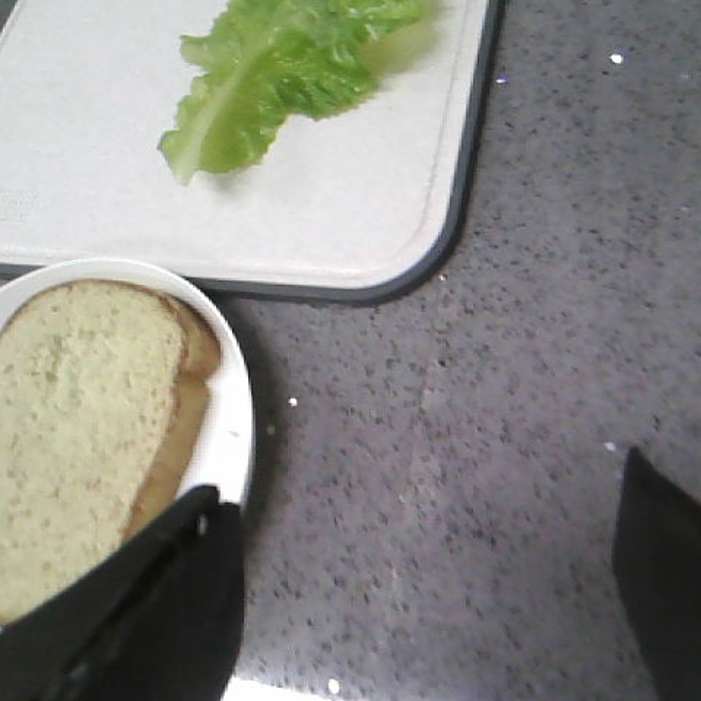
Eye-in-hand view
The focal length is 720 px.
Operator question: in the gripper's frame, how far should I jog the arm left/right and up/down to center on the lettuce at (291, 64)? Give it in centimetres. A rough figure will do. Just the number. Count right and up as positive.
-6, 7
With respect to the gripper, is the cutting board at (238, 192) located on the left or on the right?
left
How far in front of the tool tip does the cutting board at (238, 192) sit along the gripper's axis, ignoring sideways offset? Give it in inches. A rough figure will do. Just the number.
10
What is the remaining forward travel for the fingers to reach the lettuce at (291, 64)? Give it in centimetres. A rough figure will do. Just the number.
28
